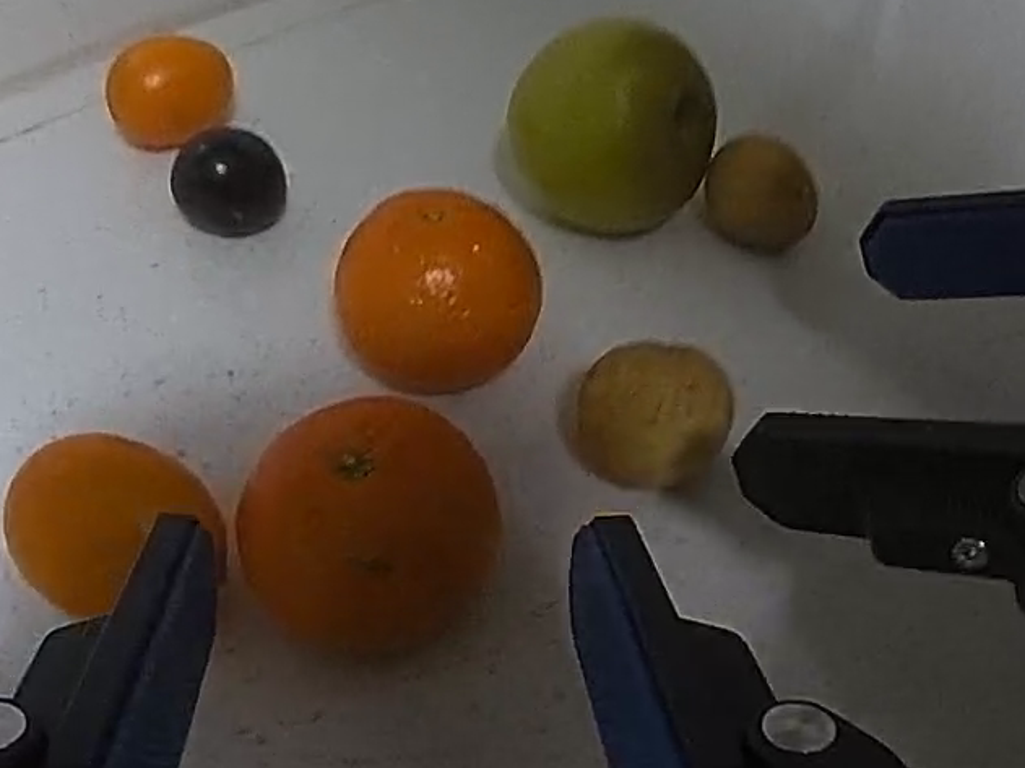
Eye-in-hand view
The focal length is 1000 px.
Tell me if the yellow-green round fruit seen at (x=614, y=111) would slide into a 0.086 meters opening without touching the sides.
Yes
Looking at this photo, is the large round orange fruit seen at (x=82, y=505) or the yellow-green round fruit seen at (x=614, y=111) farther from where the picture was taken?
The yellow-green round fruit
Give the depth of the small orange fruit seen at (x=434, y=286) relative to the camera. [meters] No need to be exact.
0.18 meters
